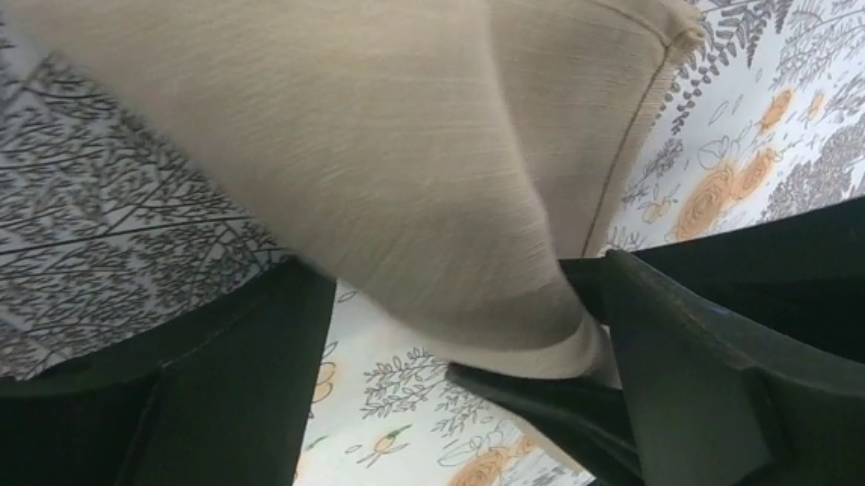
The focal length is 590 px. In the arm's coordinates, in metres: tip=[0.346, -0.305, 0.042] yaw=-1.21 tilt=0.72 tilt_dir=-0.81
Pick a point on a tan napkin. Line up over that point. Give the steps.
Tan napkin: at (390, 70)
Where the gripper would land: (414, 216)
Error right in the image ≈ -0.018 m
Error up in the image ≈ 0.058 m
Image right, in the arm's axes = (cos(yaw), sin(yaw)) = (cos(-1.21), sin(-1.21)) = (0.353, -0.936)
Image up, in the arm's axes = (-sin(yaw), cos(yaw)) = (0.936, 0.353)
Move = error right · image right + error up · image up = -0.018 · (0.353, -0.936) + 0.058 · (0.936, 0.353) = (0.048, 0.037) m
Target = tip + move = (0.346, -0.305) + (0.048, 0.037) = (0.394, -0.268) m
Length of the move = √(0.048² + 0.037²) = 0.061 m
Already lined up (within 0.02 m)? 0.061 ≥ 0.02, so no
